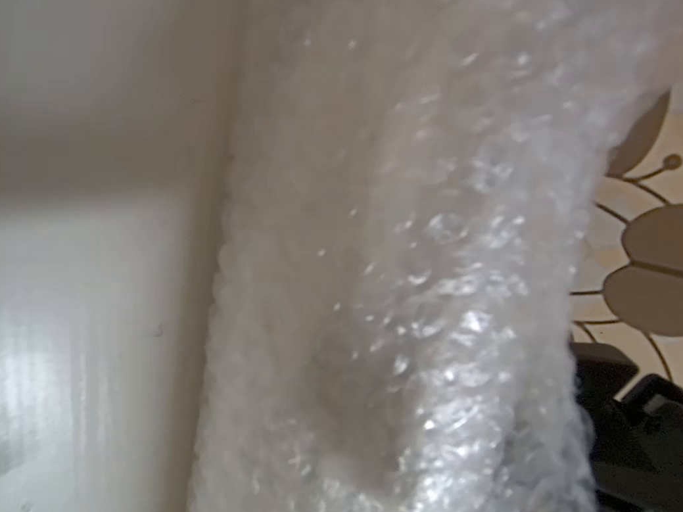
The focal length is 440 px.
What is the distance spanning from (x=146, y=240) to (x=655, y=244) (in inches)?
26.38

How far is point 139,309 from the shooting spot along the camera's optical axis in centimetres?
10.9

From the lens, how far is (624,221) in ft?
2.091

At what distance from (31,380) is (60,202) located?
3.8cm

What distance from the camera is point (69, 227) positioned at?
0.087 metres

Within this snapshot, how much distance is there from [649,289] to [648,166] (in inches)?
5.57

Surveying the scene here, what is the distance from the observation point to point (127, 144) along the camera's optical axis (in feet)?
0.312

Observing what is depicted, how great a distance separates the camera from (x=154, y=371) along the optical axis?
11.8cm

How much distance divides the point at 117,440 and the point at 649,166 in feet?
2.208

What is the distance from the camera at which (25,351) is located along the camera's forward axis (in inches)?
3.29

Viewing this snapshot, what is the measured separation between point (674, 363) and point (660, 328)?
1.69 inches

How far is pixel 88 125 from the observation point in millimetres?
86

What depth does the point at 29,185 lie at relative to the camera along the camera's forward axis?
0.255 feet

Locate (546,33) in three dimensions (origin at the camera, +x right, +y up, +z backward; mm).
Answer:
(36, 37, -92)

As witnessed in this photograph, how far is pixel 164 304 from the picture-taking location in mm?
116

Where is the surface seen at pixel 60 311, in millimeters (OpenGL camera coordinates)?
(-64, -11, -89)

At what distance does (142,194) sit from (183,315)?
1.49 inches

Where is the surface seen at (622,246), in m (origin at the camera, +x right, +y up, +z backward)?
(0.345, 0.007, -0.642)
